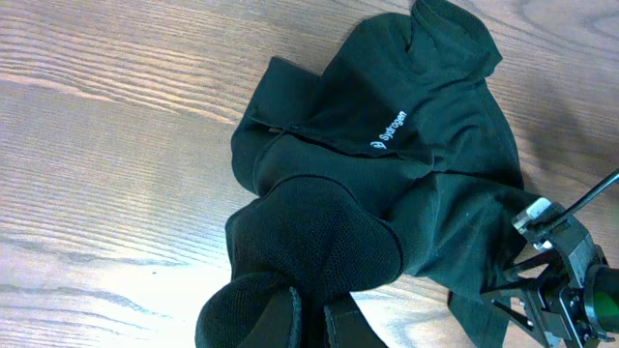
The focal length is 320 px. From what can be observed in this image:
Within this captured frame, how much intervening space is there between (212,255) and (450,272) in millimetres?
290

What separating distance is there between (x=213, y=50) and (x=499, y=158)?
40.1cm

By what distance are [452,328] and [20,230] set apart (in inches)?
21.49

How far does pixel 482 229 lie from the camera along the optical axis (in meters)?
0.376

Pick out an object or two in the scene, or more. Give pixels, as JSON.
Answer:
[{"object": "T-shirt", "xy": [425, 174]}]

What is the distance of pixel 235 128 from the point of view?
40.2cm

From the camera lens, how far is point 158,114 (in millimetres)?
396

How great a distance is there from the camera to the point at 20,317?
0.364 m

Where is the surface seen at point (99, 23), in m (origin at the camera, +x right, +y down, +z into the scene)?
(-0.274, -0.195, 0.401)

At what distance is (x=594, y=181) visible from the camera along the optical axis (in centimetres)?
43.2

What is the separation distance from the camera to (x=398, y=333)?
0.395 m

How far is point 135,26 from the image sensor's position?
404 millimetres

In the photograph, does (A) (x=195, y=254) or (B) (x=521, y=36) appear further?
(B) (x=521, y=36)

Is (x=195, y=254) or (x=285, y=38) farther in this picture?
(x=285, y=38)

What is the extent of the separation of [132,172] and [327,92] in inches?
10.37

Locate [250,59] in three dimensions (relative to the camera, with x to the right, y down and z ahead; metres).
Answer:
(-0.079, -0.151, 0.411)

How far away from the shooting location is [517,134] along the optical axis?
429 millimetres
